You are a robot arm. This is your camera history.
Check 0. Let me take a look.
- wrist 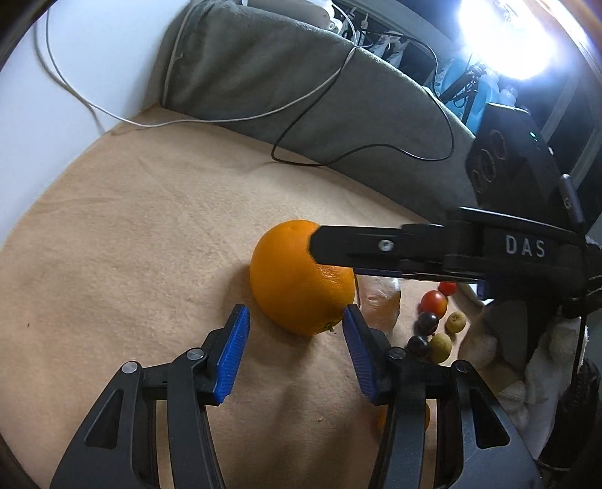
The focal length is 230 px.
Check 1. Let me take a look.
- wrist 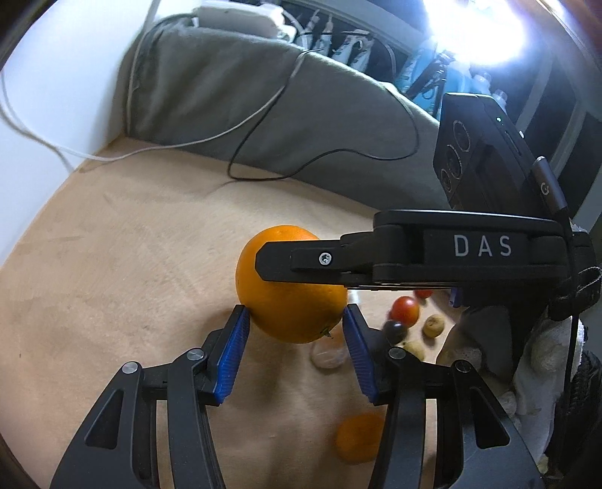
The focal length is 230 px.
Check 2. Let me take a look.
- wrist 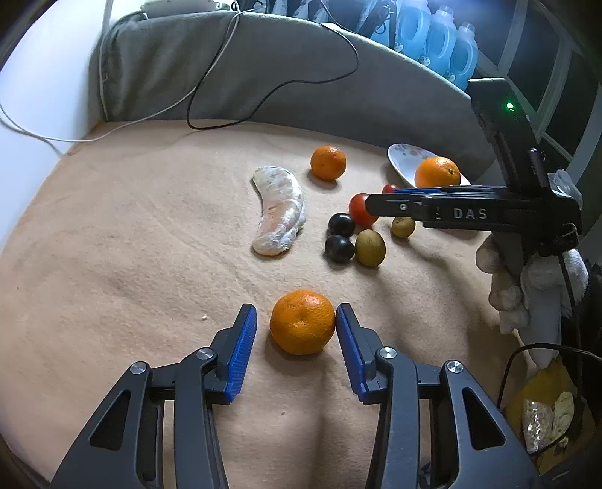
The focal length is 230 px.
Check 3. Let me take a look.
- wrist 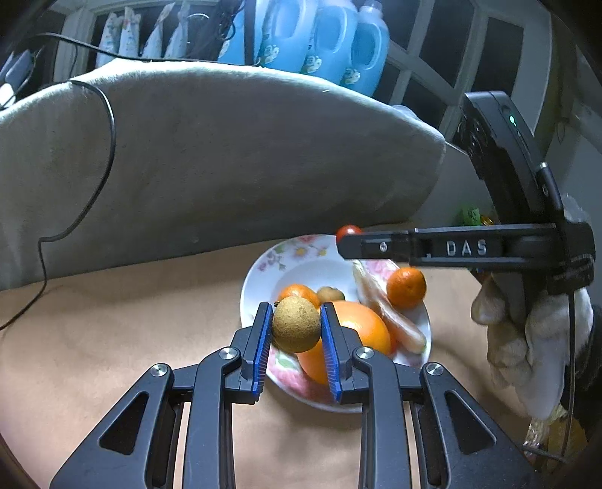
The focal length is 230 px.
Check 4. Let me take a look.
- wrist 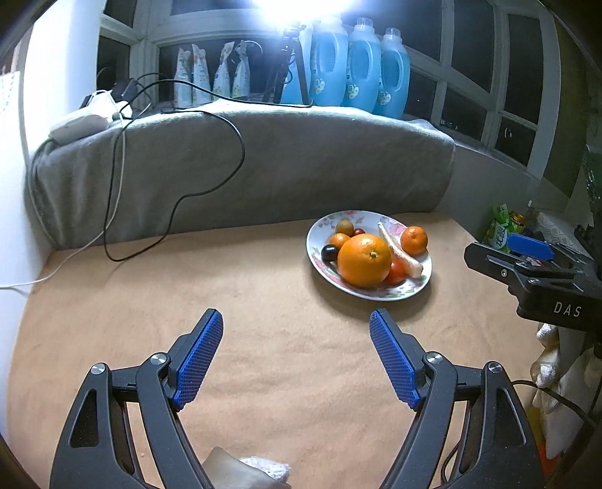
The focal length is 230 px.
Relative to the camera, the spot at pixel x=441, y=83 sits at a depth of 928 millimeters.
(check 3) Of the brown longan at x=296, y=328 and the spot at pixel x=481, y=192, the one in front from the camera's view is the brown longan at x=296, y=328.
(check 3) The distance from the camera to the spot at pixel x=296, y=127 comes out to 188 millimeters.
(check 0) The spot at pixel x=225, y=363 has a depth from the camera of 76 millimeters.
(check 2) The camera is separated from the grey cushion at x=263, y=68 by 263 millimeters.
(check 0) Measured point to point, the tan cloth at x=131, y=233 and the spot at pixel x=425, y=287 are 303 millimeters apart.
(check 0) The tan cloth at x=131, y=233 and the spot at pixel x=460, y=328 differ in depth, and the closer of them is the tan cloth at x=131, y=233.
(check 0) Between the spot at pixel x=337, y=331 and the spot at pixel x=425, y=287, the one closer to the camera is the spot at pixel x=337, y=331.
